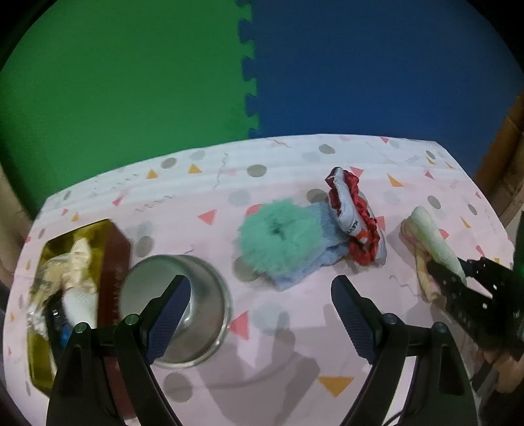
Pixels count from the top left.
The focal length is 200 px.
- Not the length, the width: how wide is the fuzzy green cloth at (277, 238)?
[A] 45 mm
[B] 75 mm
[C] 16 mm
[D] 27 mm
- [B] 75 mm
- Can you tell how far the metal bowl is from the camera?
[A] 71 mm
[B] 15 mm
[C] 151 mm
[D] 33 mm
- [C] 151 mm
